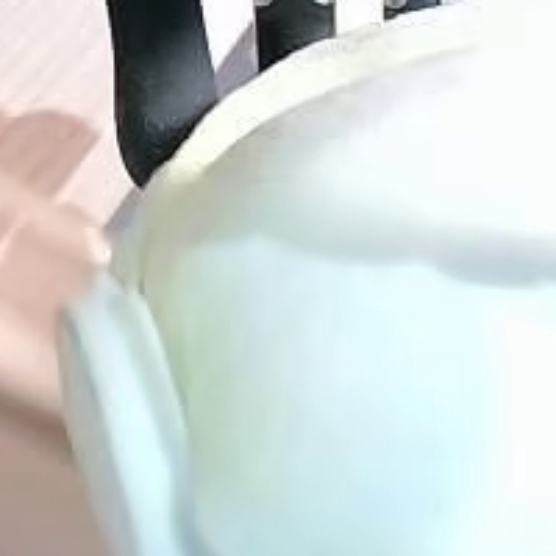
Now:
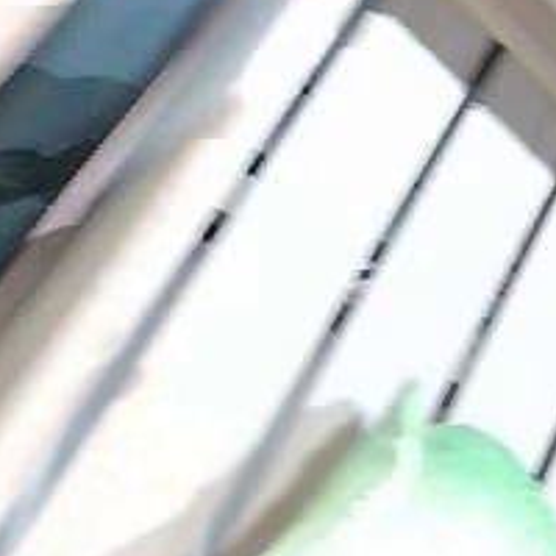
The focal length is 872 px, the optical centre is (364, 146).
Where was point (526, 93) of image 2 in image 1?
out of view
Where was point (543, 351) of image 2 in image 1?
out of view
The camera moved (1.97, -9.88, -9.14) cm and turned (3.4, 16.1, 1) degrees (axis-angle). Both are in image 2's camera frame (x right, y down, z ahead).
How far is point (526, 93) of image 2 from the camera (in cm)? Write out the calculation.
Same point in image 1: out of view, so can't triangulate
Depth by eye ≈ 43.9 cm
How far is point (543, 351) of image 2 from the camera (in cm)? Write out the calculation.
Same point in image 1: out of view, so can't triangulate
Depth by eye ≈ 44.5 cm
